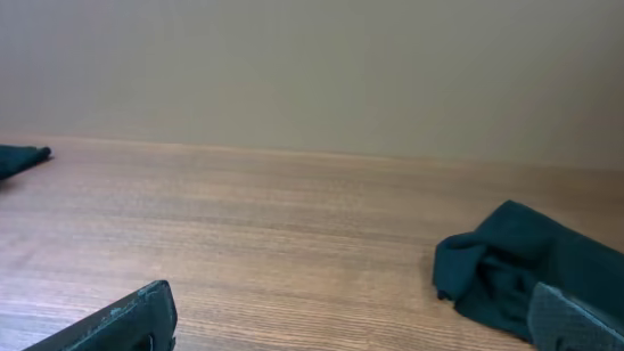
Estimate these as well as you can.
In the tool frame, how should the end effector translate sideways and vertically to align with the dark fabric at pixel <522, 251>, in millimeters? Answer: right by 145; down by 138
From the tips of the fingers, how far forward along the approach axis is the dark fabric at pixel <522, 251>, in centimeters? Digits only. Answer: 20.0
